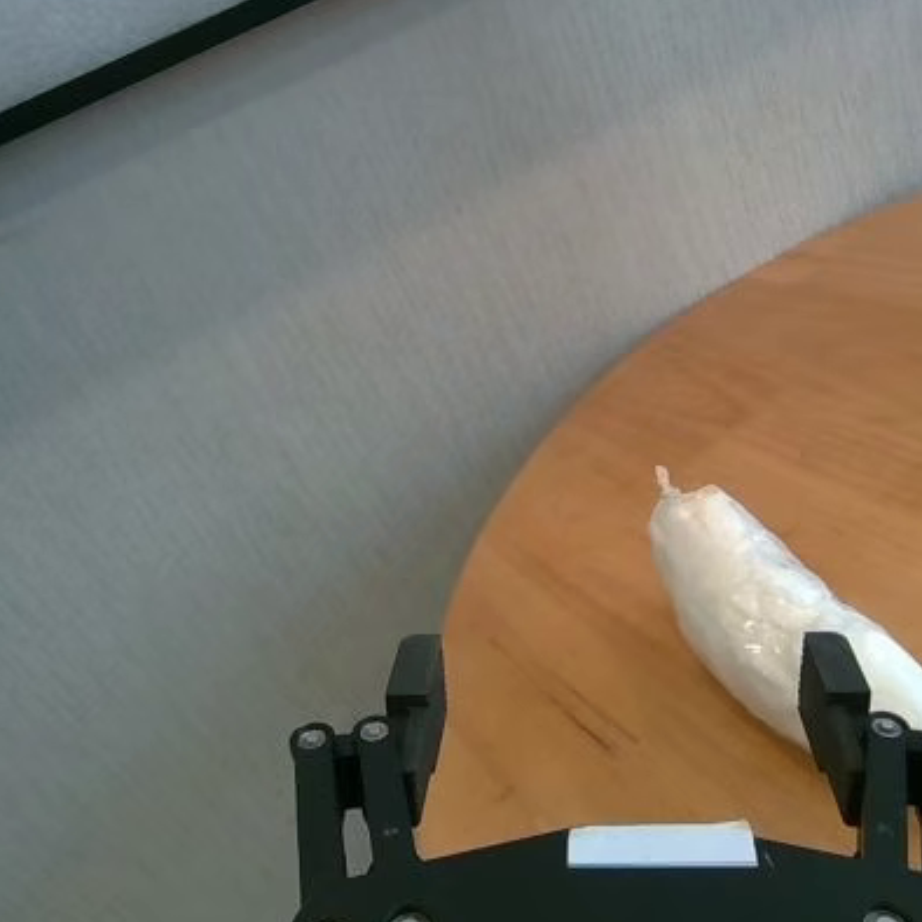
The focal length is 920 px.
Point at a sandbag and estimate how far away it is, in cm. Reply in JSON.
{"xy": [764, 614], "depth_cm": 28.4}
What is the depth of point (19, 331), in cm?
43.7
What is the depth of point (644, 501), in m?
0.419
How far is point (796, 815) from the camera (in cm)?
27.0
